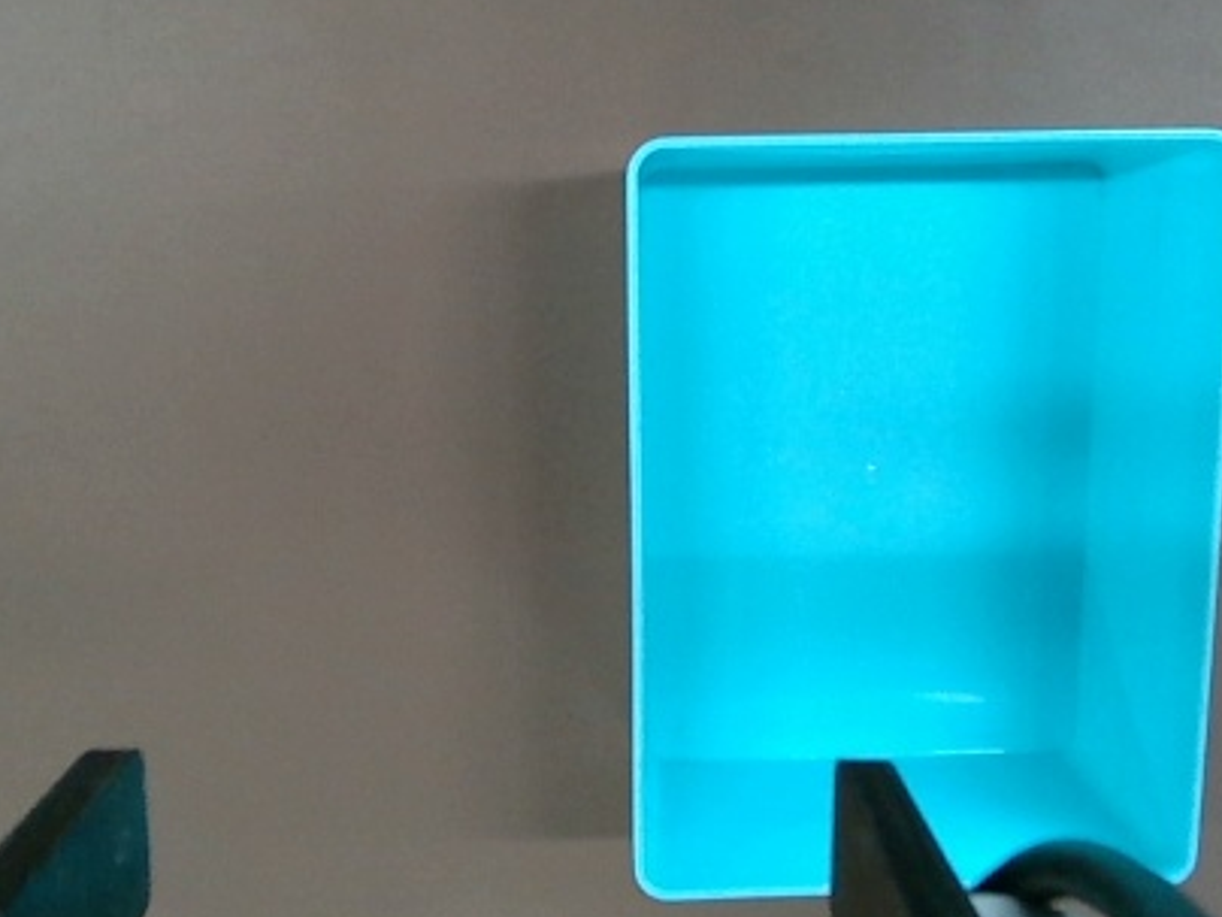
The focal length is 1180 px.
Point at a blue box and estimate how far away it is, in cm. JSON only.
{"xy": [936, 358], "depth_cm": 56.2}
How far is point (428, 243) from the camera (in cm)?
55.4
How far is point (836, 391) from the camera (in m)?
0.565
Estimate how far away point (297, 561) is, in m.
0.577
